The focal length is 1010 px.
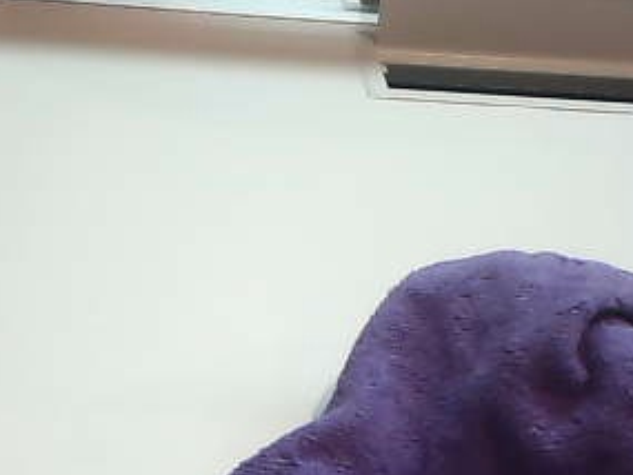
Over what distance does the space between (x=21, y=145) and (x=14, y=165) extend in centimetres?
2.5

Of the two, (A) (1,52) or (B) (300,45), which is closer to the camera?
(A) (1,52)

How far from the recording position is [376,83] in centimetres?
68.6

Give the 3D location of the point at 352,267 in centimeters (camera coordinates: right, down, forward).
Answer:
(1.6, 1.4, 46.1)

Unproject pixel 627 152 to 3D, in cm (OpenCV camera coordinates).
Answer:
(18.3, -5.0, 61.5)

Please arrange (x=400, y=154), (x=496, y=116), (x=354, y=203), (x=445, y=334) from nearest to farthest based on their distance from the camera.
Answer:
1. (x=445, y=334)
2. (x=354, y=203)
3. (x=400, y=154)
4. (x=496, y=116)

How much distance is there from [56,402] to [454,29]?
1.605ft

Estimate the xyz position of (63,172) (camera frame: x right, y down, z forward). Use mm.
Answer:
(-133, -35, 524)

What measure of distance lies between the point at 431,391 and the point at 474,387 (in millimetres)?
15

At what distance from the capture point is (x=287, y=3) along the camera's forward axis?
79.7cm

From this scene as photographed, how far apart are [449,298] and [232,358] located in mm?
97

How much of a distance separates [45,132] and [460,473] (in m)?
0.36

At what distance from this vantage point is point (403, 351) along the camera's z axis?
13.08 inches

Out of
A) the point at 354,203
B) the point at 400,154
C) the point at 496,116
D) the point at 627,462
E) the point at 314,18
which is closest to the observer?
the point at 627,462

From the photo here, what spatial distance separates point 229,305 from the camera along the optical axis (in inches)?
16.72

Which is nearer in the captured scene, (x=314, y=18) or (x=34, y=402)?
(x=34, y=402)

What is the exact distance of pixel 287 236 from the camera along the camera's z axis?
483 mm

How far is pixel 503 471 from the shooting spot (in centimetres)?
29.9

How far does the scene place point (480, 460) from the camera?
0.993 feet

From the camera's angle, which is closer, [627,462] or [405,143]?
[627,462]

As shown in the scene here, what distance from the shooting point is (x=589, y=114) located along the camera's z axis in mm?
665

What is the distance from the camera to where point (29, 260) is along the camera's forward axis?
0.44 metres

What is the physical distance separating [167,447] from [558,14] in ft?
1.70
